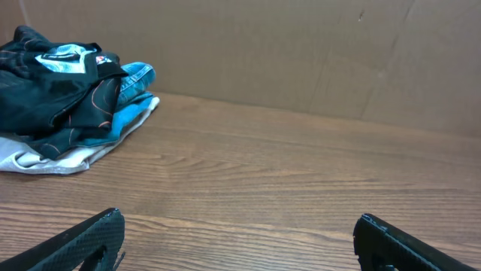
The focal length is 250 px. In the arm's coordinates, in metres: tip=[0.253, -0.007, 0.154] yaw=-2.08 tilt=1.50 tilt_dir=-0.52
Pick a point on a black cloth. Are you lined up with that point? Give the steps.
Black cloth: pixel (57, 105)
Spot straight below the gripper: below the image
Error right in the image ≈ -0.227 m
Error up in the image ≈ 0.226 m
Image right, in the arm's axes = (cos(yaw), sin(yaw)) = (cos(-2.08), sin(-2.08)) = (-0.487, -0.873)
Image up, in the arm's axes = (-sin(yaw), cos(yaw)) = (0.873, -0.487)
Move = error right × image right + error up × image up = -0.227 × (-0.487, -0.873) + 0.226 × (0.873, -0.487) = (0.308, 0.088) m
New position = tip + move = (0.253, -0.007) + (0.308, 0.088) = (0.561, 0.081) m
Distance to move = √(0.308² + 0.088²) = 0.320 m
Lined up (within 0.02 m)? 0.320 ≥ 0.02, so no
